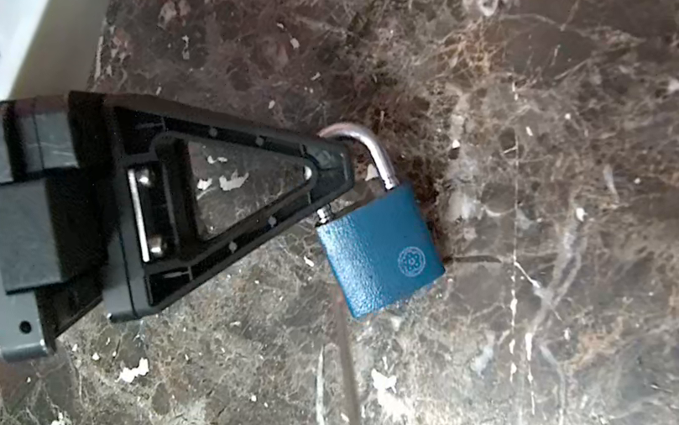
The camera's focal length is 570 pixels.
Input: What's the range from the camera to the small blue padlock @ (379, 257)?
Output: Seen from the camera, the small blue padlock @ (379, 257) lies at a depth of 20.3 cm.
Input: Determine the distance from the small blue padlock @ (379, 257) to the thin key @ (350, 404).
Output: The distance from the small blue padlock @ (379, 257) to the thin key @ (350, 404) is 6.4 cm.
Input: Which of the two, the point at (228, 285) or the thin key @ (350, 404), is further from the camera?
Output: Of the point at (228, 285) and the thin key @ (350, 404), the one with the larger depth is the point at (228, 285).
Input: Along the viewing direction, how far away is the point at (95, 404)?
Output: The point at (95, 404) sits 37.2 cm from the camera.
